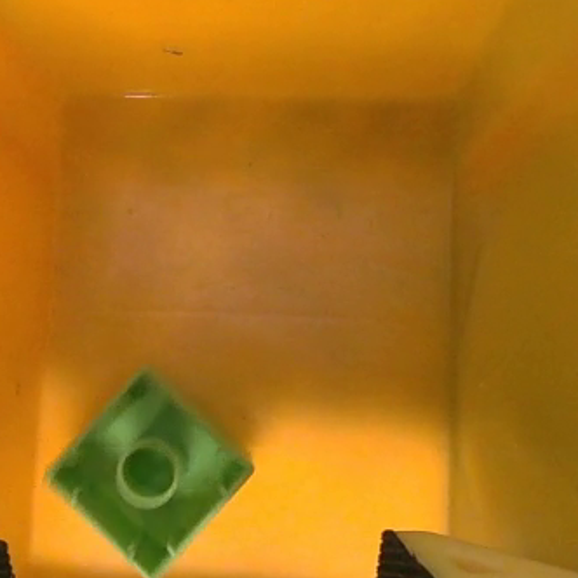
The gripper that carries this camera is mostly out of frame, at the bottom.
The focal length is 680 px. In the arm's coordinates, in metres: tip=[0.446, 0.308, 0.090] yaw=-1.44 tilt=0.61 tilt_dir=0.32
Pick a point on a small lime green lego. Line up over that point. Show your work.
Small lime green lego: pixel (150, 474)
Where the gripper would land: (222, 518)
Gap right in the picture: about -0.015 m
Gap up in the picture: about 0.009 m
Picture right, in the arm's axes = (cos(yaw), sin(yaw)) = (cos(-1.44), sin(-1.44)) = (0.130, -0.991)
Picture up, in the arm's axes = (-sin(yaw), cos(yaw)) = (0.991, 0.130)
Move = gap right * picture right + gap up * picture up = -0.015 * (0.130, -0.991) + 0.009 * (0.991, 0.130) = (0.007, 0.016) m
Goal = tip + move = (0.446, 0.308) + (0.007, 0.016) = (0.453, 0.324) m
Length of the move = sqrt(0.007^2 + 0.016^2) = 0.017 m
Lined up to begin with (within 0.02 m)? 0.017 < 0.02, so yes
